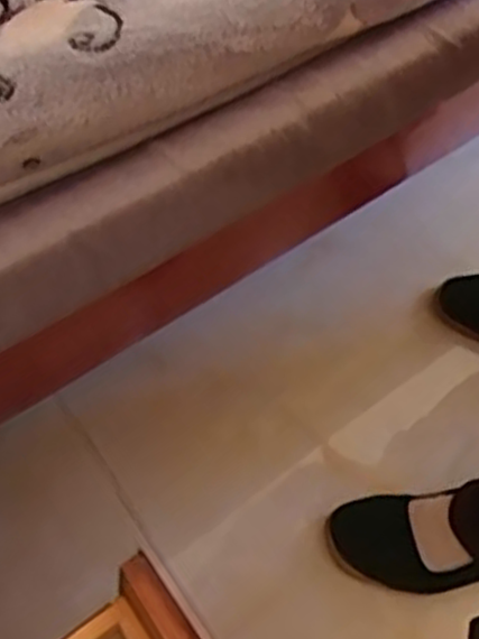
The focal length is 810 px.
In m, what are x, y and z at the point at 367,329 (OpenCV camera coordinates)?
(0.164, 0.009, 1.058)

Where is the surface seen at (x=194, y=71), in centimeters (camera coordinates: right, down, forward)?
(-2.9, -15.9, 49.9)

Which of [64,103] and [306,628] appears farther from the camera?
[306,628]

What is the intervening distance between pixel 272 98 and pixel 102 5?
0.14 metres

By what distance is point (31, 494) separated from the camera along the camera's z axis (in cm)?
89.0

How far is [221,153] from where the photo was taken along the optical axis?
1.716 feet

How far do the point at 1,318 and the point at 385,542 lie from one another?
553 mm

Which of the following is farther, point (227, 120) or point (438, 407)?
point (438, 407)

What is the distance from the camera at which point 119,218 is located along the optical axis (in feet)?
1.62

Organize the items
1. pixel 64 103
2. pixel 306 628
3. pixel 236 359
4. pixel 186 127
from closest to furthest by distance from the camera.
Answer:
pixel 64 103 < pixel 186 127 < pixel 306 628 < pixel 236 359

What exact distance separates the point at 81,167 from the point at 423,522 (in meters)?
0.57

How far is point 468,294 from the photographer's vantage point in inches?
41.52

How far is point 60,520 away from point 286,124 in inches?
21.75

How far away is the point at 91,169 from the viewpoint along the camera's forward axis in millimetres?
494

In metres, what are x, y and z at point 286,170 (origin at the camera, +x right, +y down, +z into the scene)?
(0.033, -0.106, 0.565)

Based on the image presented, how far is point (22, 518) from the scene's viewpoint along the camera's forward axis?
2.921ft

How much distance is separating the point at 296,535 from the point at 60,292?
0.52m

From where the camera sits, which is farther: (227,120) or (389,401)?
(389,401)

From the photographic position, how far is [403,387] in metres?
1.03

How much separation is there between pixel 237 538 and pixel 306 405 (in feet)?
0.58

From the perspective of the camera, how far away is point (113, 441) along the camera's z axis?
0.92 metres

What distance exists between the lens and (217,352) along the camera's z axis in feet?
3.25

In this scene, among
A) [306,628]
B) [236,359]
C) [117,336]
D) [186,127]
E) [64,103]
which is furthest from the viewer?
[236,359]
